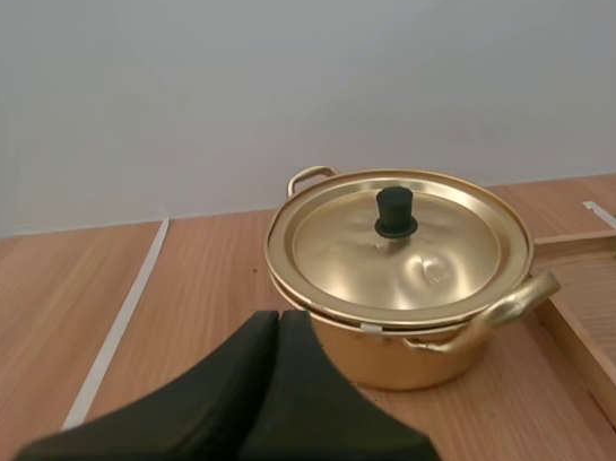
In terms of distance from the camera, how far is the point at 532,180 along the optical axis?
0.494 meters

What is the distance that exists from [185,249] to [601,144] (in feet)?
1.535

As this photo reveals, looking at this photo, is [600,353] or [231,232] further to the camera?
[231,232]

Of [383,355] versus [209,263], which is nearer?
[383,355]

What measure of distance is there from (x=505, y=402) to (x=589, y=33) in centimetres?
37.0

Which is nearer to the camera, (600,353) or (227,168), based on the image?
(600,353)

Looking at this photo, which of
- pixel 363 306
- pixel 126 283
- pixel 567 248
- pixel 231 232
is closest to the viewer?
pixel 363 306

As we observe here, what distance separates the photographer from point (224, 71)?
1.379ft

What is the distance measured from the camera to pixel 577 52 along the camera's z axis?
420 millimetres

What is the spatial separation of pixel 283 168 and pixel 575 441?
350 mm

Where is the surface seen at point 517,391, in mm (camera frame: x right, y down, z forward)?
(127, 98, 262)

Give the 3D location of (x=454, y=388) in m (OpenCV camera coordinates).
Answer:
(0.091, 0.098, 0.270)

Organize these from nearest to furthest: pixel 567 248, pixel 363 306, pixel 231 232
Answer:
pixel 363 306 < pixel 567 248 < pixel 231 232

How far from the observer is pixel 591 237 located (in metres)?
0.347

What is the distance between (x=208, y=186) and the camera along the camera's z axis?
48.5cm

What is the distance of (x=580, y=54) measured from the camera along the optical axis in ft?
1.381

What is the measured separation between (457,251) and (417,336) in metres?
0.070

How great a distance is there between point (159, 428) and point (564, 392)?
273 millimetres

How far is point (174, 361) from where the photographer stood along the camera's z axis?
1.040 ft

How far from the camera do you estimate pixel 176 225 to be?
49.1 centimetres

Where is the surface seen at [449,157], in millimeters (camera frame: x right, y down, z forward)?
(156, -81, 476)

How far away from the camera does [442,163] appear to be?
0.480 metres

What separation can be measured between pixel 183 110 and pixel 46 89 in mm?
127
